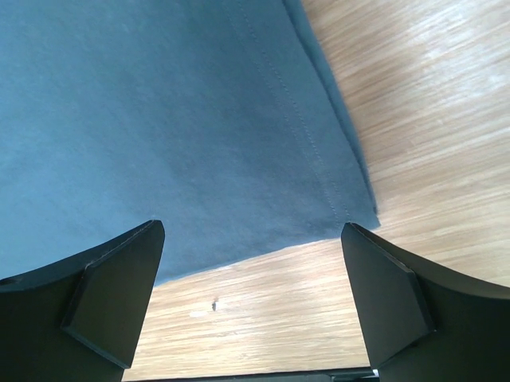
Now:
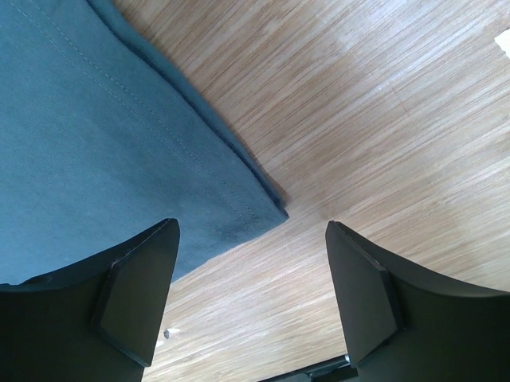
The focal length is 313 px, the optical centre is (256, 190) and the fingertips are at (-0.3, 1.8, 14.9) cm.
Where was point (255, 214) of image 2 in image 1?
[351, 216]
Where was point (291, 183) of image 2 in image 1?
[391, 195]
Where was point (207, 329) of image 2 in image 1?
[253, 311]
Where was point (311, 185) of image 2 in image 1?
[409, 201]
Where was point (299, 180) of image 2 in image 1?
[400, 194]
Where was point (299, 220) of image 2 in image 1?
[385, 230]
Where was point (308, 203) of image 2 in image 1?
[399, 217]
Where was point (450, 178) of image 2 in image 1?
out of view
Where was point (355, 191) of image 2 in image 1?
[448, 216]
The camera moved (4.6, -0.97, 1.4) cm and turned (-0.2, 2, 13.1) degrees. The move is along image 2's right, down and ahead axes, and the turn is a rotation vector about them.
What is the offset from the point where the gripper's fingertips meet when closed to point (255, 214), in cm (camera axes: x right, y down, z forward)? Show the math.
Same point in image 1: (351, 216)
Lens distortion: small
With the camera's turn undone = (351, 216) rotated by (0.2, -2, -13.1) degrees = (343, 194)
Parallax in x = 343 - 255 = 88 px
Pixels from centre = 343 - 256 = 87 px
Depth = (focal length * move right - pixels from centre * move ahead) / parallax = (313 * 4.6 - 87 * 1.4) / 88 = (1439.8 - 121.8) / 88 = 1318 / 88 = 15.0 cm
Right of the camera = (x - centre x) * depth / focal length = (255 - 256) * 15.0 / 313 = 0.0 cm
Down from the camera = (y - centre y) * depth / focal length = (214 - 190) * 15.0 / 313 = 1.2 cm
From the fingertips = (right, down, depth) - fingertips = (0.0, 1.2, 15.0) - (-0.3, 1.8, 14.9) = (0.3, -0.6, 0.1) cm
Is that point where the fingertips would close? maybe
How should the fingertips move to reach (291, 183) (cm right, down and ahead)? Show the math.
Same point in image 1: (391, 195)
Lens distortion: small
With the camera's turn undone = (391, 195) rotated by (0.2, -2, -13.1) degrees = (376, 165)
Parallax in x = 376 - 291 = 85 px
Pixels from centre = 376 - 256 = 120 px
Depth = (focal length * move right - pixels from centre * move ahead) / parallax = (313 * 4.6 - 120 * 1.4) / 85 = (1439.8 - 168) / 85 = 1271.8 / 85 = 15.0 cm
Right of the camera = (x - centre x) * depth / focal length = (291 - 256) * 15.0 / 313 = 1.7 cm
Down from the camera = (y - centre y) * depth / focal length = (183 - 190) * 15.0 / 313 = -0.3 cm
From the fingertips = (right, down, depth) - fingertips = (1.7, -0.3, 15.0) - (-0.3, 1.8, 14.9) = (2.0, -2.1, 0.1) cm
Is that point where the fingertips would close? no
